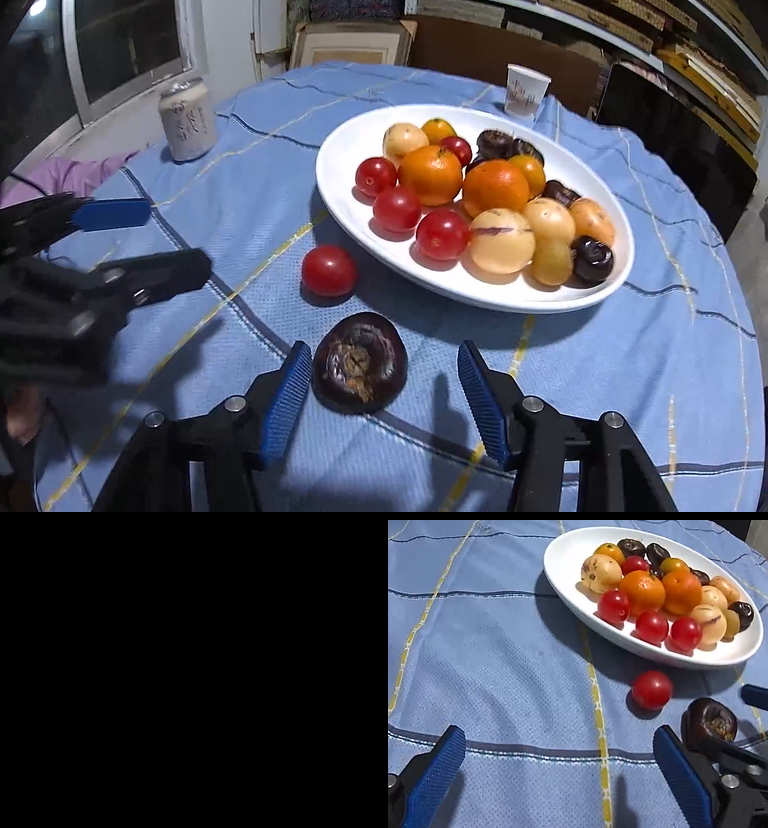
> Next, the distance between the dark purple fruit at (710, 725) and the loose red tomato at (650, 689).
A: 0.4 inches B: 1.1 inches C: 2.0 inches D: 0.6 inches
C
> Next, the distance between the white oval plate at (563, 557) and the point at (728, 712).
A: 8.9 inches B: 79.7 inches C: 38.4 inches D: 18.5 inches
A
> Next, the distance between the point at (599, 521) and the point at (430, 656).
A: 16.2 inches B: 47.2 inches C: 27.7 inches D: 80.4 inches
A
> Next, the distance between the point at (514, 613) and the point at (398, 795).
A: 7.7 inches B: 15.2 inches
A
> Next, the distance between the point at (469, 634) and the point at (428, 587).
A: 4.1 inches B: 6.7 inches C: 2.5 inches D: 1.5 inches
A
